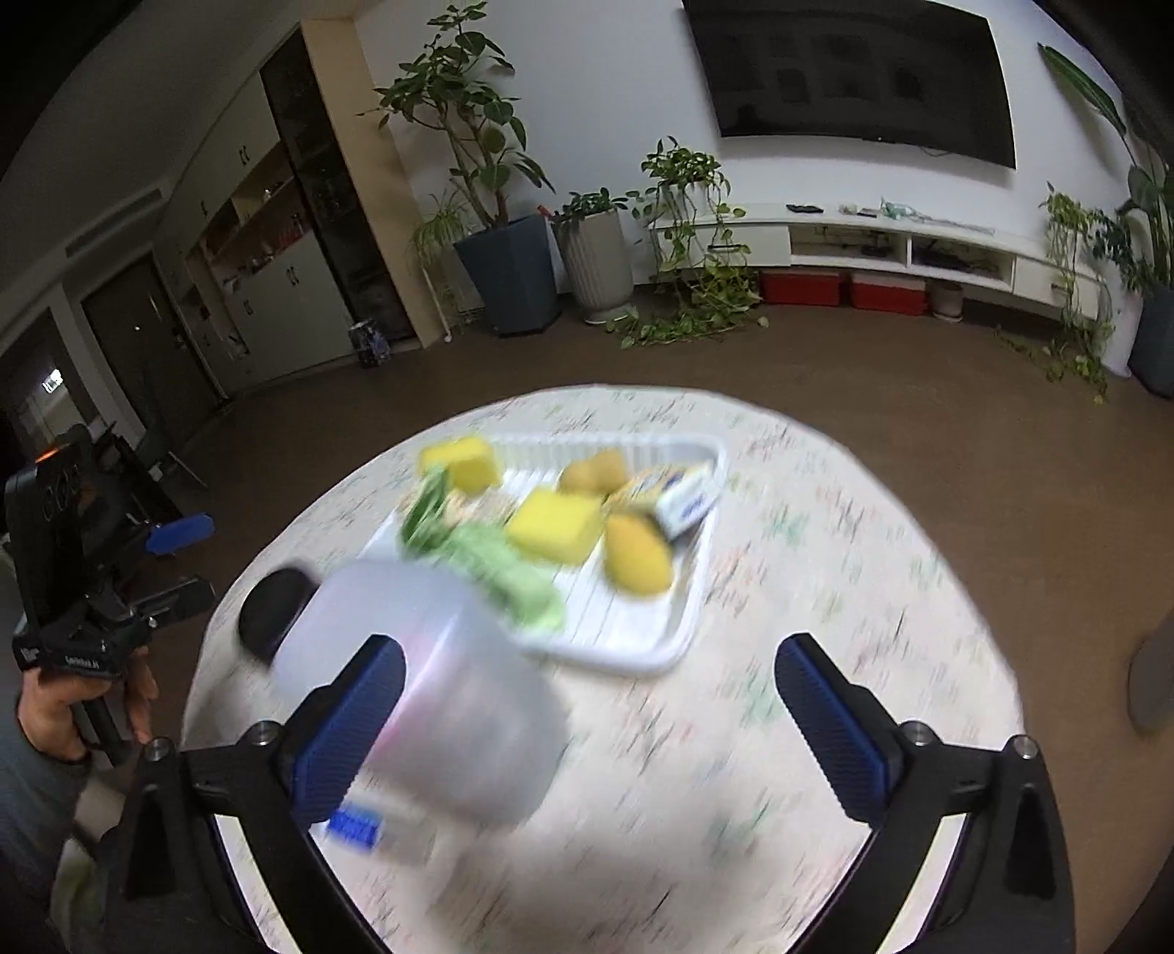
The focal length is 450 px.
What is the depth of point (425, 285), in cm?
214.3
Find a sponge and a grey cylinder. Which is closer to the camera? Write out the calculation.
Sponge: at (556, 528), depth ≈ 31.7 cm
Grey cylinder: at (593, 246), depth ≈ 155.0 cm
Comparison: 31.7 < 155.0
Answer: sponge
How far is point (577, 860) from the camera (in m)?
0.176
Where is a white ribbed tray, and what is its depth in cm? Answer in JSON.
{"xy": [613, 630], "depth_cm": 27.2}
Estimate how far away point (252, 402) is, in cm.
308.9
